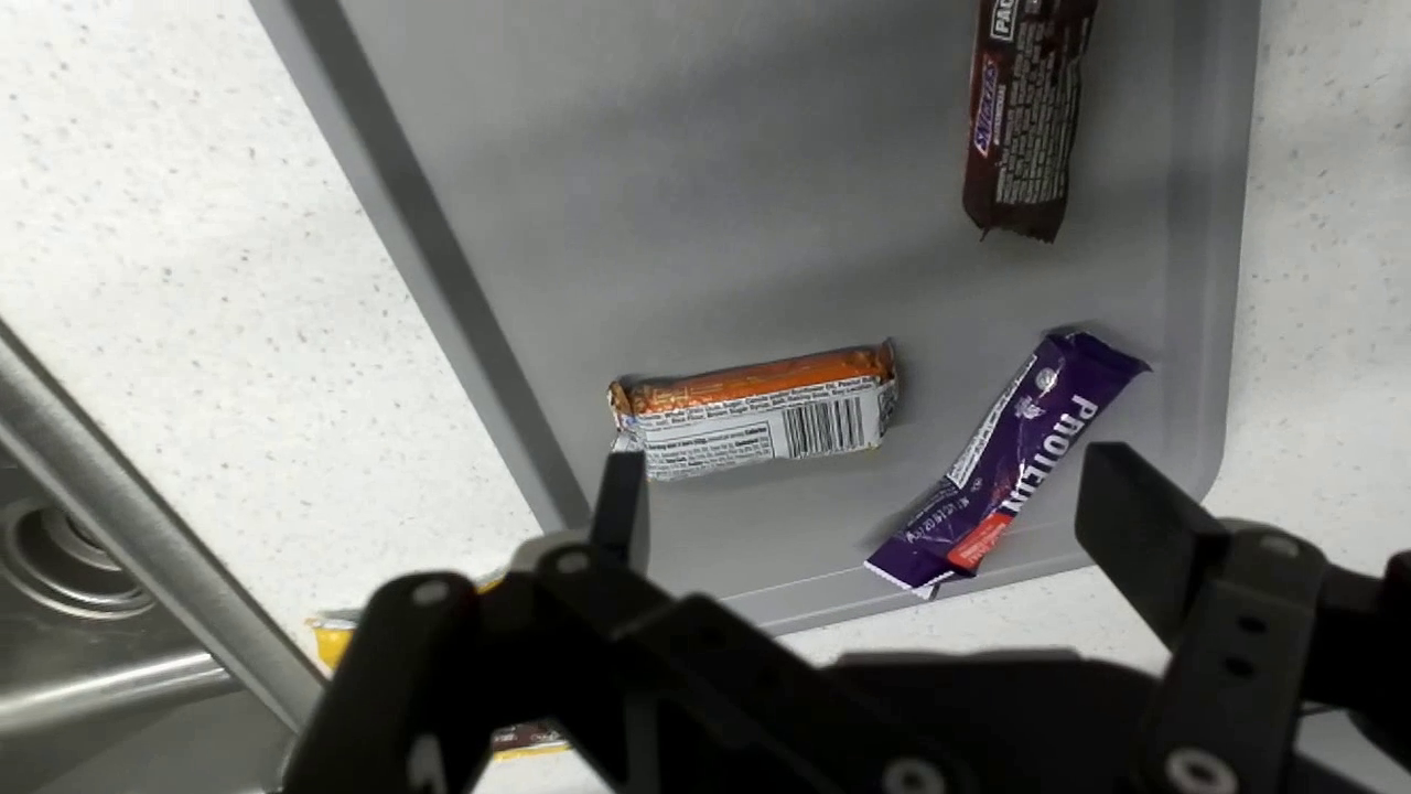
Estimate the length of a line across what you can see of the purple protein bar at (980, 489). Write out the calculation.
Actual size: about 14.2 cm
Opposite edges: (898, 585), (1105, 343)
Apparent size = sqrt((1105 - 898)^2 + (585 - 343)^2) = 318 px
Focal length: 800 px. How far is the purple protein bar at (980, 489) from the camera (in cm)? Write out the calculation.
Depth = focal length * actual size / apparent size = 800 * 14.2 / 318 = 35.7 cm
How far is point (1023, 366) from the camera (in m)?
0.35
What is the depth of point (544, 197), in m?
0.30
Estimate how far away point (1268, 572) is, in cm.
10.5
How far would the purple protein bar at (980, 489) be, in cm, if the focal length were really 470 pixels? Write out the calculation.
Depth = focal length * actual size / apparent size = 470 * 14.2 / 318 = 21.0 cm
